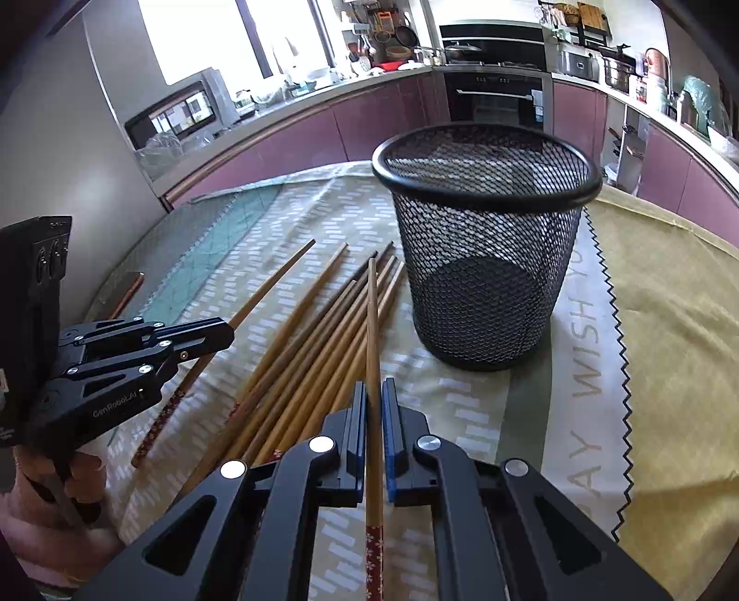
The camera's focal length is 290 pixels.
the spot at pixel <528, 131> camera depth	4 in.
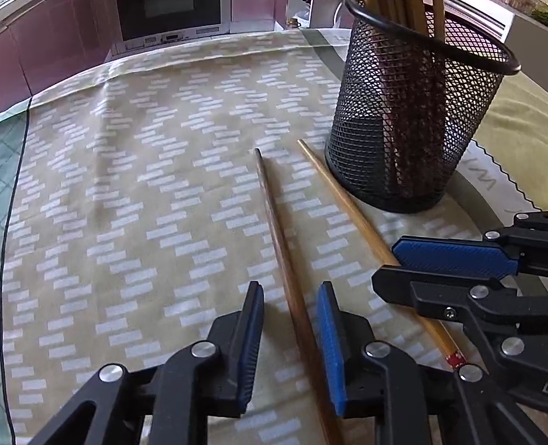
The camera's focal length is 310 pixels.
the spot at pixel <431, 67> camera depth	4 in.
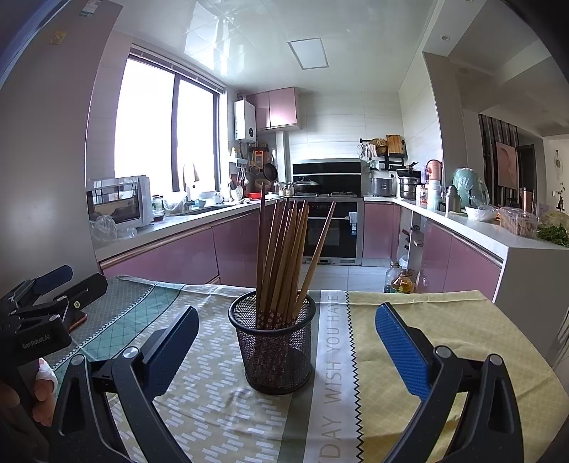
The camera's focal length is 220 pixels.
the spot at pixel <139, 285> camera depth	18 in.
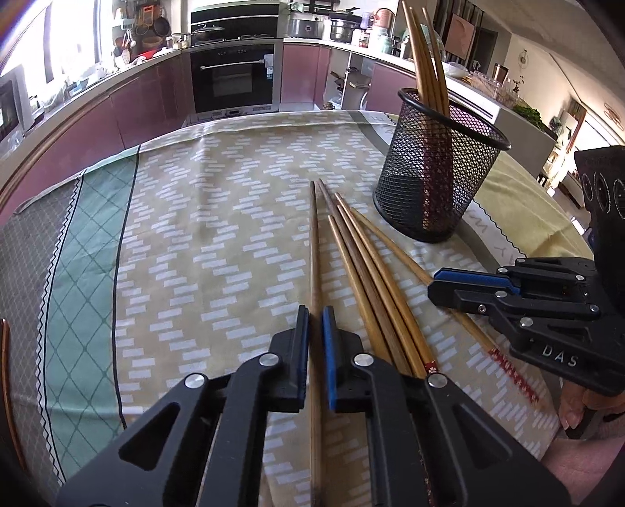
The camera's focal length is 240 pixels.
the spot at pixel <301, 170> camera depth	8 in.
